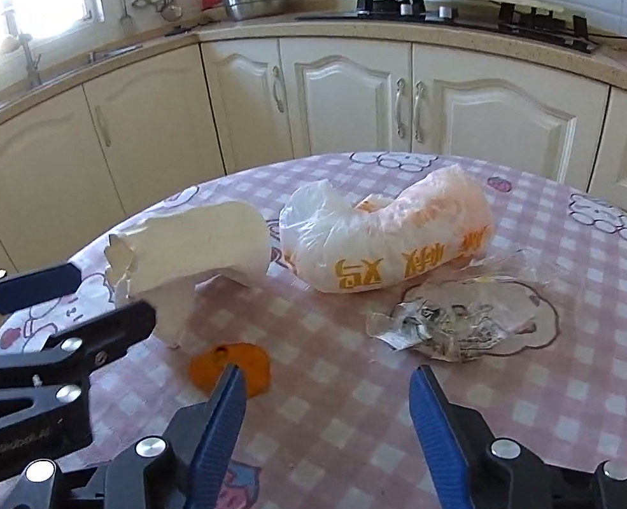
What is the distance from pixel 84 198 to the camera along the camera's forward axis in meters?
1.098

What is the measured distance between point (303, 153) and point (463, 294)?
0.989 m

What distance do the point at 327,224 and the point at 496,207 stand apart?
149mm

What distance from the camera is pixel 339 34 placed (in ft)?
2.637

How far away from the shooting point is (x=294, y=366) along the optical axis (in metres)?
0.190

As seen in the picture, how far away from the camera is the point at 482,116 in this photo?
690 millimetres

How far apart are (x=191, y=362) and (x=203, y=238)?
0.067 meters

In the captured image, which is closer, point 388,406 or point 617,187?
point 388,406

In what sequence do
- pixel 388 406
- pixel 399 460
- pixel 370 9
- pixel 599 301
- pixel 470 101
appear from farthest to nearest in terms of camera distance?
pixel 370 9, pixel 470 101, pixel 599 301, pixel 388 406, pixel 399 460

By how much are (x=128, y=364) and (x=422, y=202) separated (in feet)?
0.612

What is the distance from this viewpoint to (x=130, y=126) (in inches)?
44.36

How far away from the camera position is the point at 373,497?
13.3 centimetres

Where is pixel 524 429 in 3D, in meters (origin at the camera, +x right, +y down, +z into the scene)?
(0.094, 0.077, 0.144)

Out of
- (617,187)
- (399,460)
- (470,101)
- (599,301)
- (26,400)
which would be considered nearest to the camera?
(26,400)

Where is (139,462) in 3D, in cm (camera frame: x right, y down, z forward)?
(-3.6, 4.2, 6.7)

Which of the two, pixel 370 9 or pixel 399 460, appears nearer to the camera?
pixel 399 460

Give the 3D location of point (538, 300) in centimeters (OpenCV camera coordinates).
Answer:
(13.2, 2.6, 20.3)

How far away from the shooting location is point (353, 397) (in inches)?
6.80

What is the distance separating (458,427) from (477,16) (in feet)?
3.447

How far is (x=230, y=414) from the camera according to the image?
98mm

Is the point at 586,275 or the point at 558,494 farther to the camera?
the point at 586,275

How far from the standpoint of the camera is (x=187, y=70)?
1.199 m

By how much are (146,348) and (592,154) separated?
2.401ft
